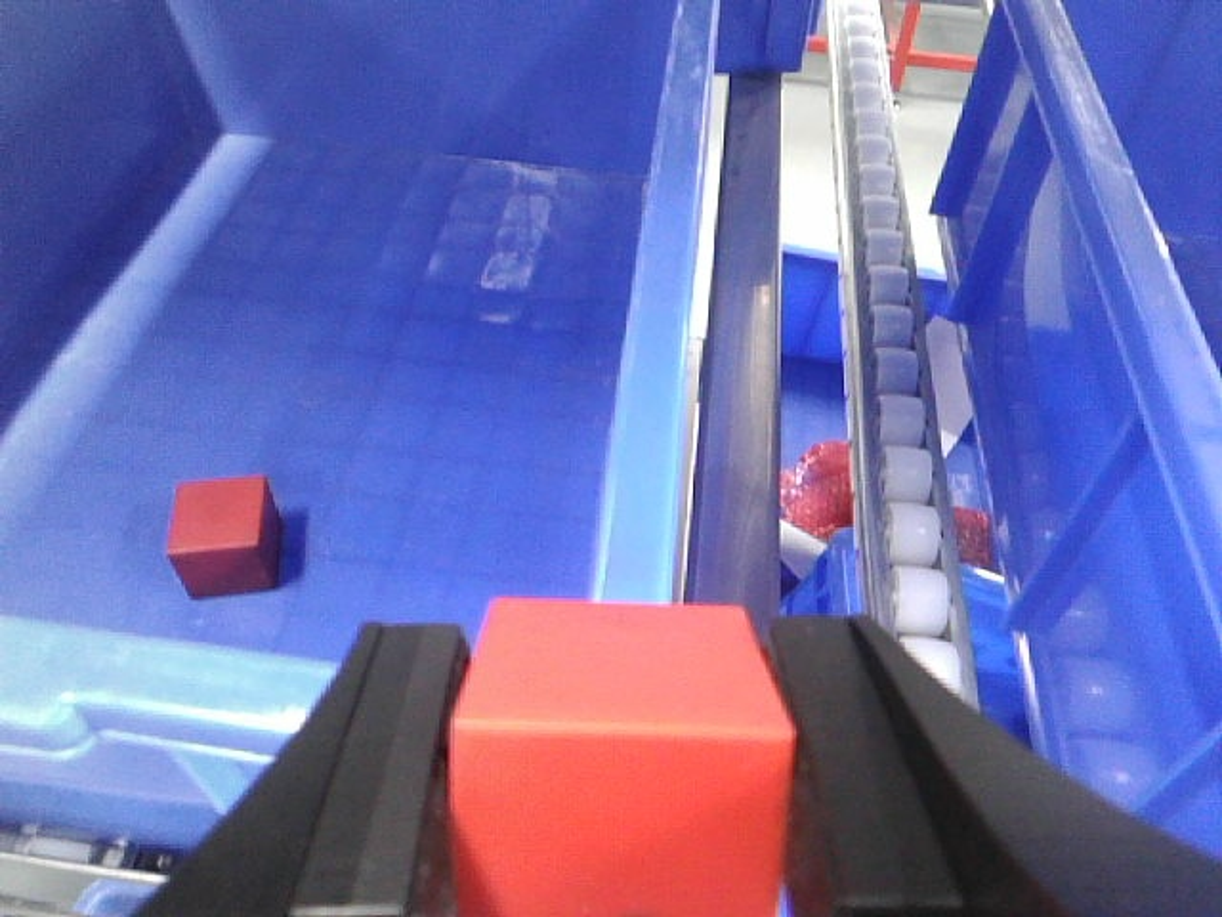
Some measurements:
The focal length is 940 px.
Estimate the red cube @ 222,549's real width, not how big it looks in the image. (in inches) Answer: The breadth of the red cube @ 222,549 is about 1.7 inches.
i need the depth for the red cube @ 222,549
(in inches) Answer: The picture puts the red cube @ 222,549 at a depth of 14.7 inches.
